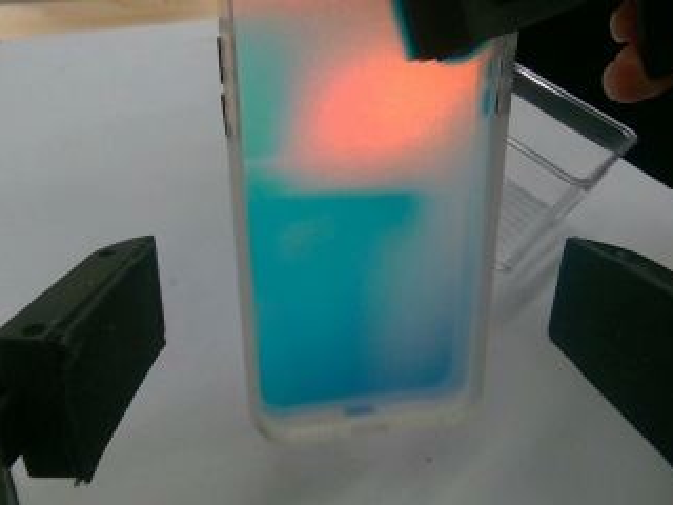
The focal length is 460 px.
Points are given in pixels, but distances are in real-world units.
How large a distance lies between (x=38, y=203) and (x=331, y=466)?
19.4 cm

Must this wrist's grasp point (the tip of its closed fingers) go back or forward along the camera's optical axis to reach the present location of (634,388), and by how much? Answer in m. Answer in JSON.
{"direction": "back", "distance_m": 0.024}

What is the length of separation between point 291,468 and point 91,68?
0.990ft

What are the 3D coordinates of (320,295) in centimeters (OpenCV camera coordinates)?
(-0.5, 1.2, 13.1)

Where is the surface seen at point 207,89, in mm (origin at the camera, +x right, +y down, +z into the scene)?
(-97, -121, 334)

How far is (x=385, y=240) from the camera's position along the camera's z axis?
0.131 meters

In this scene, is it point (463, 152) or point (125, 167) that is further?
point (125, 167)

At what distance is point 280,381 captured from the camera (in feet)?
0.448

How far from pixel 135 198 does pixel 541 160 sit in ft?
0.712

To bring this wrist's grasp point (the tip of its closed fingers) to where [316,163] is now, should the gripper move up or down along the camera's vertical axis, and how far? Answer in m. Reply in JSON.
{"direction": "up", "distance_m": 0.025}

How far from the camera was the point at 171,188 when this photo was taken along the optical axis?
259 mm

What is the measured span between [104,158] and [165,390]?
151 millimetres

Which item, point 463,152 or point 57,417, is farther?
point 463,152

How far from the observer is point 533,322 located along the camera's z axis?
26.2 cm

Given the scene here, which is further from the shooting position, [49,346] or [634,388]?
[634,388]

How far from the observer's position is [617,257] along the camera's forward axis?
0.091 meters

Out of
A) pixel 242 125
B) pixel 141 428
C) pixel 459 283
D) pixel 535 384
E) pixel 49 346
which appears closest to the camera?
pixel 49 346

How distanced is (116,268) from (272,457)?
0.406ft

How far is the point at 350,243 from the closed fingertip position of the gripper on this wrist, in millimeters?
17

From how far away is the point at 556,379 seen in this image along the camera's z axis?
241 millimetres

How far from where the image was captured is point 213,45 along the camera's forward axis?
380 millimetres

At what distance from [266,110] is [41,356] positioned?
0.247ft

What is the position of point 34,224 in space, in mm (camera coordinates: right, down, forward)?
(-151, -14, 219)

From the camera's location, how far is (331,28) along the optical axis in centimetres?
10.9

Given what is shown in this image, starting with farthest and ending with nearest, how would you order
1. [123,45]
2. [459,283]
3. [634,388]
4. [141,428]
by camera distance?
[123,45]
[141,428]
[459,283]
[634,388]

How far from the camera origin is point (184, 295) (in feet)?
0.704

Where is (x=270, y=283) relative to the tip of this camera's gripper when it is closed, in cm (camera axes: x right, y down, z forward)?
(-2.2, 0.6, 1.4)
